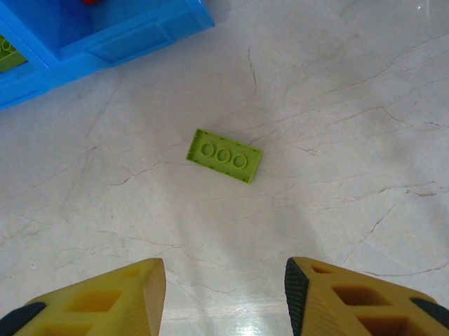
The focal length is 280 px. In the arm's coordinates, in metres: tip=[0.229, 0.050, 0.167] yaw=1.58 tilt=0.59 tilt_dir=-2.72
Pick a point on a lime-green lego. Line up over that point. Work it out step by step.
Lime-green lego: pixel (231, 157)
Spot straight below the gripper: (271, 221)
Gap right in the picture ≈ -0.032 m
Gap up in the picture ≈ 0.057 m
Picture right, in the arm's axes = (cos(yaw), sin(yaw)) = (cos(1.58), sin(1.58)) = (-0.009, 1.000)
Picture up, in the arm's axes = (-sin(yaw), cos(yaw)) = (-1.000, -0.009)
Move = gap right × picture right + gap up × picture up = -0.032 × (-0.009, 1.000) + 0.057 × (-1.000, -0.009) = (-0.057, -0.033) m
Target = tip + move = (0.229, 0.050) + (-0.057, -0.033) = (0.172, 0.017) m
Distance to move = √((-0.057)² + (-0.033)²) = 0.066 m
Already lined up (within 0.02 m)? 0.066 ≥ 0.02, so no
